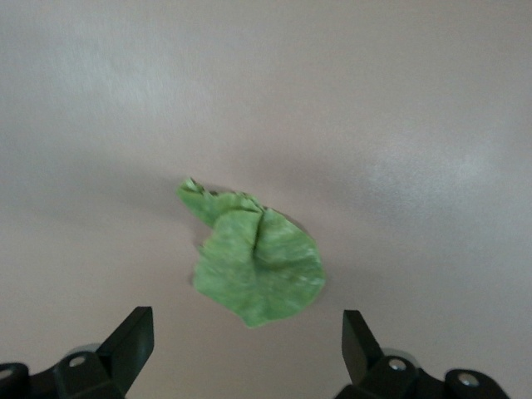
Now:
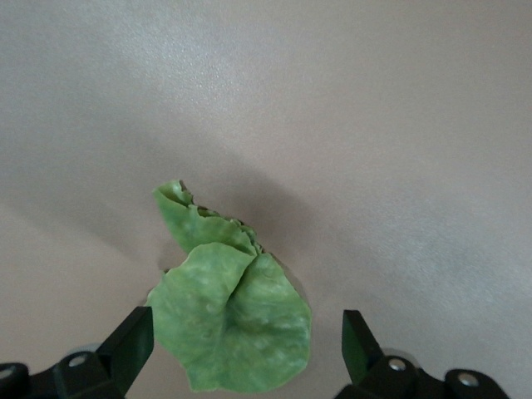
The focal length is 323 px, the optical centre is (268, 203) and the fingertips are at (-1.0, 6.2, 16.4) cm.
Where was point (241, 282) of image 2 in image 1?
[258, 235]
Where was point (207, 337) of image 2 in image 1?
[246, 283]
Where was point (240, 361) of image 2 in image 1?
[276, 292]
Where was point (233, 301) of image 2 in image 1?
[256, 250]
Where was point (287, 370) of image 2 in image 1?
[311, 288]
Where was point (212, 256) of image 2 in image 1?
[231, 222]
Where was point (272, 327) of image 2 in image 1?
[290, 261]
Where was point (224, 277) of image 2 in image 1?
[244, 234]
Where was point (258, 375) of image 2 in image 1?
[292, 299]
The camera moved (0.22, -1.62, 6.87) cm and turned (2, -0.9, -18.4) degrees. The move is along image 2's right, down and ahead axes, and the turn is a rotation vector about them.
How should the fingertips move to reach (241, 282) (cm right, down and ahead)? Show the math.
Match in image 1: (258, 235)
Lens distortion: small
Corrected for the turn = (258, 235) rotated by (-2, 0.9, 18.4) degrees = (252, 242)
Parallax in y = 242 − 282 = -40 px
Pixels from centre = 242 − 203 = 39 px
Depth = (focal length × move down − pixels from centre × move ahead) / parallax = (323 × (-1.62) − 39 × 6.87) / (-40) = (-523.26 − 267.93) / (-40) = -791.19 / (-40) = 19.8 cm
Right of the camera = (x − centre x) × depth / focal length = (241 − 268) × 19.8 / 323 = -1.7 cm
Down from the camera = (y − centre y) × depth / focal length = (282 − 203) × 19.8 / 323 = 4.8 cm
Offset = (right, down, depth) − fingertips = (-1.7, 4.8, 19.8) − (-1.0, 6.2, 16.4) = (-0.7, -1.4, 3.4) cm
If I closed now, would that point be between the fingertips? no
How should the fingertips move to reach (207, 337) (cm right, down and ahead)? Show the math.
Match in image 1: (246, 283)
Lens distortion: small
Corrected for the turn = (246, 283) rotated by (-2, 0.9, 18.4) degrees = (225, 284)
Parallax in y = 284 − 337 = -53 px
Pixels from centre = 284 − 203 = 81 px
Depth = (focal length × move down − pixels from centre × move ahead) / parallax = (323 × (-1.62) − 81 × 6.87) / (-53) = (-523.26 − 556.47) / (-53) = -1079.73 / (-53) = 20.4 cm
Right of the camera = (x − centre x) × depth / focal length = (207 − 268) × 20.4 / 323 = -3.9 cm
Down from the camera = (y − centre y) × depth / focal length = (337 − 203) × 20.4 / 323 = 8.5 cm
Offset = (right, down, depth) − fingertips = (-3.9, 8.5, 20.4) − (-1.0, 6.2, 16.4) = (-2.9, 2.3, 4.0) cm
If I closed now, would that point be between the fingertips? no
